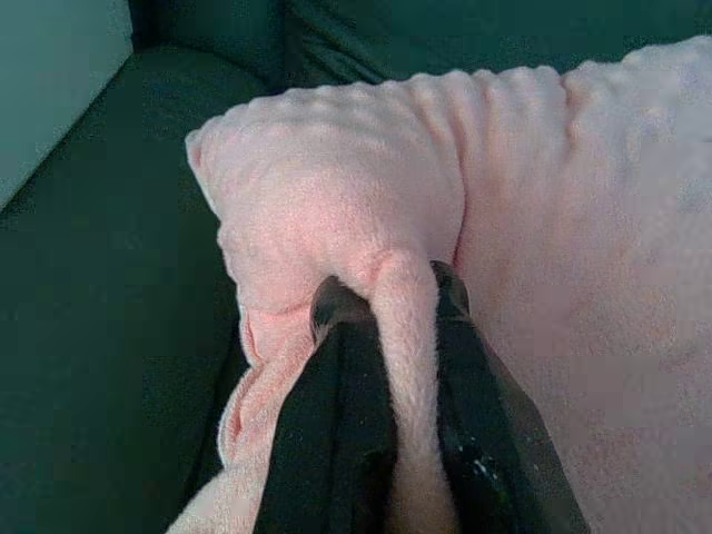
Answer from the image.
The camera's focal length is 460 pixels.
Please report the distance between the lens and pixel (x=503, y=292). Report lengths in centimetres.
It's about 11.9 cm away.

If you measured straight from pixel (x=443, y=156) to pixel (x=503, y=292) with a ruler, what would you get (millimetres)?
Somewhere around 43 mm.

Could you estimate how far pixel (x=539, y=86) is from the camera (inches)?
It's 5.9 in away.

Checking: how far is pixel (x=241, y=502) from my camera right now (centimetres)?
About 7.3 cm.

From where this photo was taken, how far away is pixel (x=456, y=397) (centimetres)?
It's roughly 6.1 cm from the lens.

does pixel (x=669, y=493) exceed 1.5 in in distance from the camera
yes

